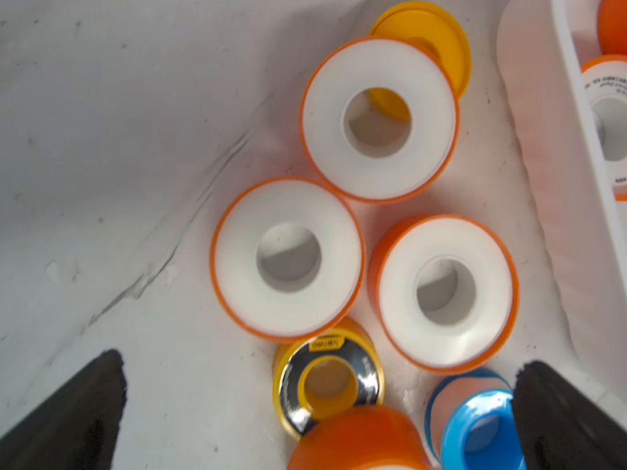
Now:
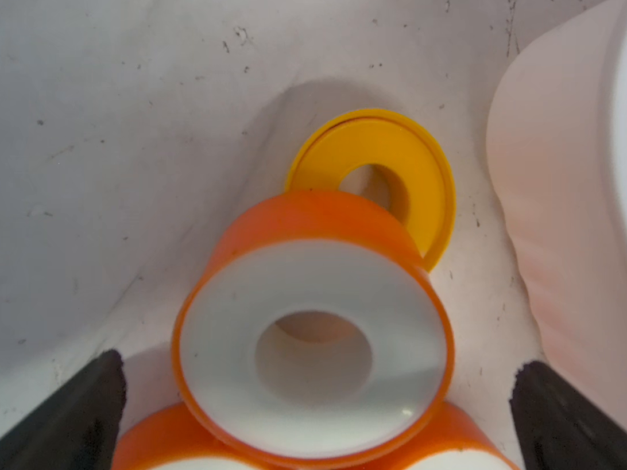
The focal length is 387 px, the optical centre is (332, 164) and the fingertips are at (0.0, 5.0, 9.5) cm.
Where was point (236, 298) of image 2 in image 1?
[338, 77]
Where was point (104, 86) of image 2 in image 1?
out of view
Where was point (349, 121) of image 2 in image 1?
[405, 10]
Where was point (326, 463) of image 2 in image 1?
[378, 202]
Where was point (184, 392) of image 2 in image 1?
[302, 138]
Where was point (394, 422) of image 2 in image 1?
[420, 175]
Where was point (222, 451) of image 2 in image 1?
[319, 182]
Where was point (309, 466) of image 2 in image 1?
[367, 202]
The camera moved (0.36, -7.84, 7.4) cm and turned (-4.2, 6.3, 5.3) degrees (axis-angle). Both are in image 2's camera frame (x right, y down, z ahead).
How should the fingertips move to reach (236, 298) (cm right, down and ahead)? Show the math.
In image 1: (338, 77)
Lens distortion: small, but non-square pixels can throw off triangulation
Estimated depth ≈ 9.4 cm
Right of the camera ≈ -2.3 cm
Down from the camera ≈ 3.0 cm
Offset = (right, down, depth) - fingertips = (-2.3, 3.0, 9.4) - (0.0, 5.0, 9.5) = (-2.3, -2.0, -0.1) cm
Would closing now pinch that exact spot? no
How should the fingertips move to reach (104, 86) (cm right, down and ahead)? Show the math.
In image 1: out of view, so can't triangulate
Estimated depth ≈ 12.0 cm
Right of the camera = (x - centre x) * depth / focal length = (104 - 332) * 12.0 / 387 = -7.1 cm
Down from the camera = (y - centre y) * depth / focal length = (86 - 164) * 12.0 / 387 = -2.4 cm
Offset = (right, down, depth) - fingertips = (-7.1, -2.4, 12.0) - (0.0, 5.0, 9.5) = (-7.1, -7.4, 2.5) cm
Would closing now pinch that exact spot? no
